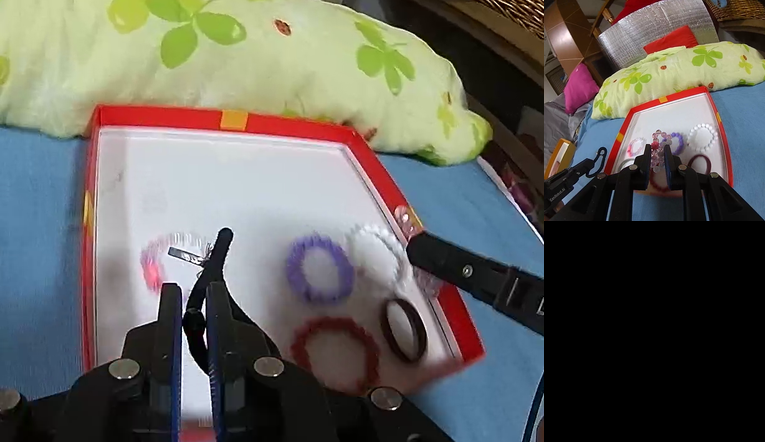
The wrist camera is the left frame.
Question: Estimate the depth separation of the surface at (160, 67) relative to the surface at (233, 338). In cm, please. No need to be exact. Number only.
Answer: 20

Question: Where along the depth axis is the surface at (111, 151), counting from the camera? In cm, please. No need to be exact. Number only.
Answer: 29

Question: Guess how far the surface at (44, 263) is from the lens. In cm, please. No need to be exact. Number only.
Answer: 21

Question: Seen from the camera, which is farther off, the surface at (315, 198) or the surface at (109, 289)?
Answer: surface at (315, 198)

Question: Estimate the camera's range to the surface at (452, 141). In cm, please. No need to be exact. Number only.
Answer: 48

